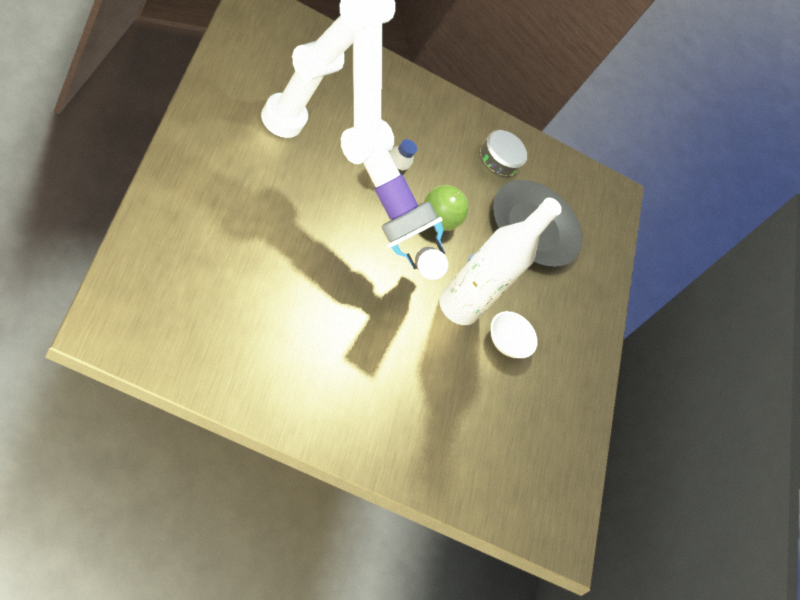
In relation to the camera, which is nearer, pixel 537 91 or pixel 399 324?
pixel 399 324

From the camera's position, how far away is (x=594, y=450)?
2.113 meters

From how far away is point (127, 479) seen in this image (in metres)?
2.449

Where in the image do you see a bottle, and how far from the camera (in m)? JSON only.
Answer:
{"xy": [431, 262], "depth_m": 1.963}

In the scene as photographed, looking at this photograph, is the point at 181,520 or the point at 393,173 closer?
the point at 393,173

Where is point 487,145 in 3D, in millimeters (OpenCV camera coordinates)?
(160, -283, 2332)

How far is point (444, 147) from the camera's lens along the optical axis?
91.52 inches

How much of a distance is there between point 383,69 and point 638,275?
4.177 ft

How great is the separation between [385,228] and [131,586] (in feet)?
2.832

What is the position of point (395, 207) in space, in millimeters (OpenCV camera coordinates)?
(-7, -145, 2000)

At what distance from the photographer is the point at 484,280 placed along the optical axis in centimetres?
202.7

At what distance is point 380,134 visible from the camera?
199.4 cm

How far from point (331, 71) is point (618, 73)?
6.317 ft

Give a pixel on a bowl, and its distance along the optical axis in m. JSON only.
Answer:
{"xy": [513, 335], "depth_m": 2.159}

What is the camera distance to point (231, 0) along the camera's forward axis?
7.466ft

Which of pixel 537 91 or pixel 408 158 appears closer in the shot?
pixel 408 158

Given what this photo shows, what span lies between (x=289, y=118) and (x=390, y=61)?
0.322 m

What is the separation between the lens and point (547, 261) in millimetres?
2269

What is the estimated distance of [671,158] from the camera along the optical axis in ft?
12.145
